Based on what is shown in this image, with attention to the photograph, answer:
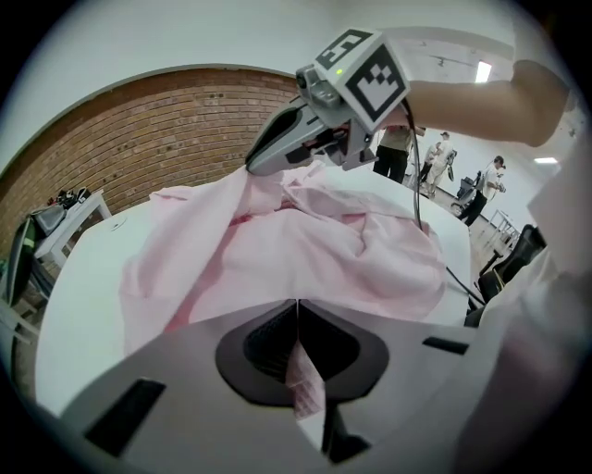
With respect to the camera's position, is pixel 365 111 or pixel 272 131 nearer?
pixel 365 111

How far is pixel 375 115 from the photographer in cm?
9.4

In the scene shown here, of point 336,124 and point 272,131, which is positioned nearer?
point 336,124

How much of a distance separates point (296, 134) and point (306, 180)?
0.27 meters

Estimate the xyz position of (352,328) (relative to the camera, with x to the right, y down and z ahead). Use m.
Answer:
(0.029, 0.049, 0.061)

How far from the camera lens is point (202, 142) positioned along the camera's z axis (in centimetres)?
88.1

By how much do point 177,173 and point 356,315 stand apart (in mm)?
1408

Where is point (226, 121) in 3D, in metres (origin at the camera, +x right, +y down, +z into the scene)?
(-0.580, -0.916, 0.895)

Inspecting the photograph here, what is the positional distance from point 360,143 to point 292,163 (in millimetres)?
78

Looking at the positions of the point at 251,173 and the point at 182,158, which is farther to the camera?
the point at 182,158

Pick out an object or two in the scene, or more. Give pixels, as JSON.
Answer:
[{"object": "garment", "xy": [305, 259]}]

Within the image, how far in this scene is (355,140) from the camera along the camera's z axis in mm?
125

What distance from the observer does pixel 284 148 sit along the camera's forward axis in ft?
0.41

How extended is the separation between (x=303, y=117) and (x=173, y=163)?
1292mm

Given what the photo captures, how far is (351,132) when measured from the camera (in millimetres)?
117

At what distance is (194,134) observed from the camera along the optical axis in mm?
811

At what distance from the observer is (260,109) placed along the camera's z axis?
3.227ft

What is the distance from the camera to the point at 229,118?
0.90 meters
